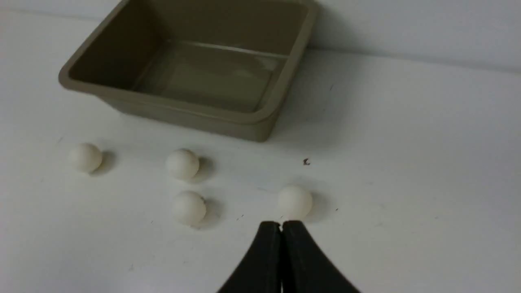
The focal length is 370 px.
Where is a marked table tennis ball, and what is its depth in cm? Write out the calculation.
Pixel: (295, 198)
Edges: (278, 202), (312, 202)
Apparent span = 312 - 278 = 34 px
True span ≈ 4.0 cm
Distance = focal length × true span / apparent span = 370 × 4.0 / 34 = 43.5 cm
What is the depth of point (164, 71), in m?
0.646
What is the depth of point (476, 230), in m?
0.401
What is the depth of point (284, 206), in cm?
42.8
